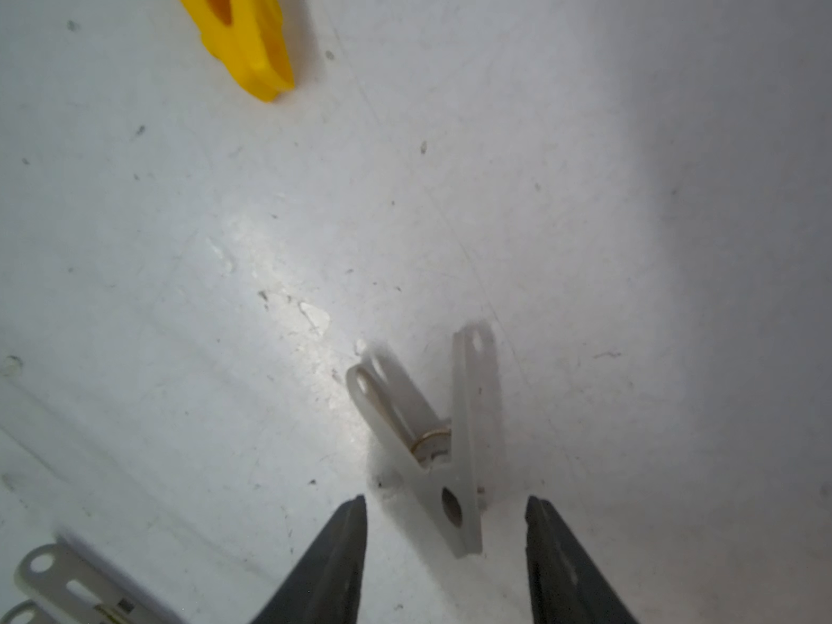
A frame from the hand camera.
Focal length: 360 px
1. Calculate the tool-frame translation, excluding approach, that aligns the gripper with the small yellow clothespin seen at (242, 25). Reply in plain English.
In the tool frame, pointing the fingers straight at the small yellow clothespin seen at (242, 25) calls for a shift of 4.2cm to the left and 10.5cm up.
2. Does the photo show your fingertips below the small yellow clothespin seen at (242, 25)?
Yes.
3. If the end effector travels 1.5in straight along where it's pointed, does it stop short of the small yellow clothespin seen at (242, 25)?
no
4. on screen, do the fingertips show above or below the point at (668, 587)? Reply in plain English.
The fingertips appear above the point at (668, 587) in the picture.
